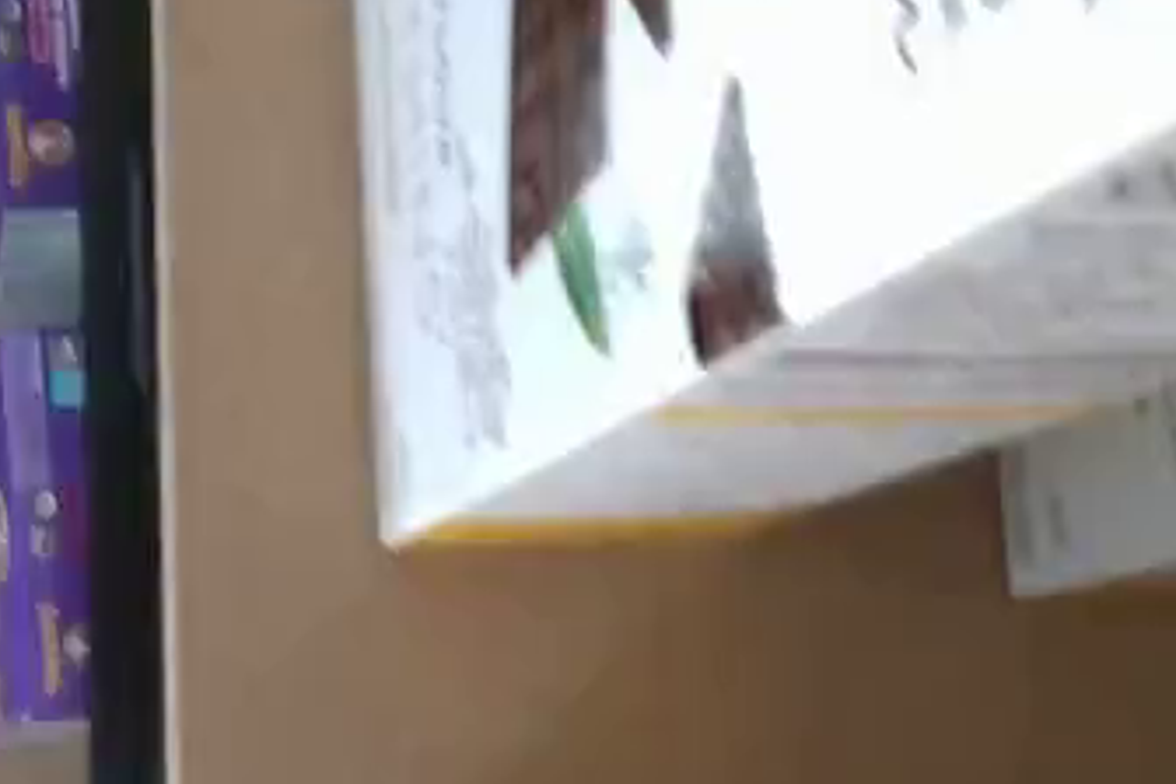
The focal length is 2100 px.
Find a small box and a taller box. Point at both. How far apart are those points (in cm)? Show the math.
Small box: at (33, 516), depth ≈ 73.2 cm
Taller box: at (883, 26), depth ≈ 14.7 cm
Offset across the image ≈ 14.6 cm
Depth offset = 73.2 − 14.7 = 58.5 cm
Straight-line distance = √(offset across the image² + depth offset²) = √(14.6² + 58.5²) = 60.3 cm
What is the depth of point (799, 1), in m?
0.158
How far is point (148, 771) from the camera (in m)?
0.298
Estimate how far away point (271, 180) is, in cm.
29.6
